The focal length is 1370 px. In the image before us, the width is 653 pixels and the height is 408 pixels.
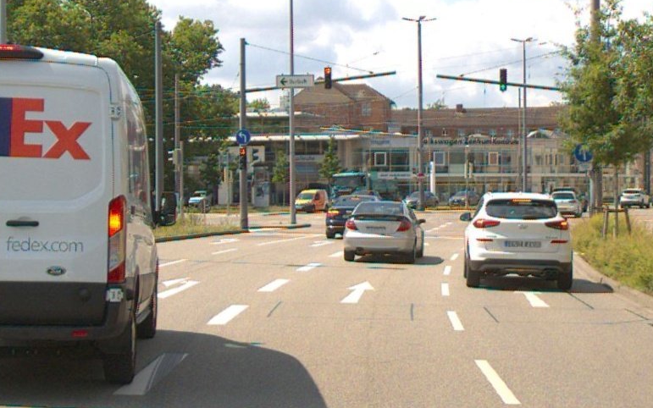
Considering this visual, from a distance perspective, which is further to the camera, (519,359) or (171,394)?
(519,359)

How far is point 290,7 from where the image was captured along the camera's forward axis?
2418 inches

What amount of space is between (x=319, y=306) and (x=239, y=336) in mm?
4088

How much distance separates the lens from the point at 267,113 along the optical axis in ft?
176

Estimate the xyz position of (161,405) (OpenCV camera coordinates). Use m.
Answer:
(-1.22, 1.41, 10.06)

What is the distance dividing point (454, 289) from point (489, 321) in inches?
235

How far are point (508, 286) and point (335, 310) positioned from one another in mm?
6342

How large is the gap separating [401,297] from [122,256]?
11.7 m

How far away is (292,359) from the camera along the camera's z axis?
13.1 meters

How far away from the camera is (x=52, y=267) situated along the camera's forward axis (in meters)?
9.79

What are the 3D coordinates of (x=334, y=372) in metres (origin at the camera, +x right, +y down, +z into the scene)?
(0.07, 1.42, 12.12)

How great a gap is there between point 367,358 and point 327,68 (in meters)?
41.0

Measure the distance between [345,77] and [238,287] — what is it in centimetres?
3153

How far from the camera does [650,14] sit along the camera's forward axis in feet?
71.5

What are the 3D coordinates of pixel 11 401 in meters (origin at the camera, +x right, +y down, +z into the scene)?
(-2.33, 1.39, 10.12)

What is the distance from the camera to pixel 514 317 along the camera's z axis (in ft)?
59.5

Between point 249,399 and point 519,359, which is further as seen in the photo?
point 519,359

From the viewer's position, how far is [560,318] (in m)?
18.1

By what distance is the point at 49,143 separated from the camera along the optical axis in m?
9.89

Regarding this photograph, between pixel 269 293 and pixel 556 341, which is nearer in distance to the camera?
pixel 556 341

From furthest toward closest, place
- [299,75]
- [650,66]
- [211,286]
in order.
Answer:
1. [299,75]
2. [211,286]
3. [650,66]

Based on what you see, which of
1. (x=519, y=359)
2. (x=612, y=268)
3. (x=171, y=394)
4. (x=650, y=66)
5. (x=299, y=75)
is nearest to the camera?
(x=171, y=394)

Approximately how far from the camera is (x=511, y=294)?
2218 cm
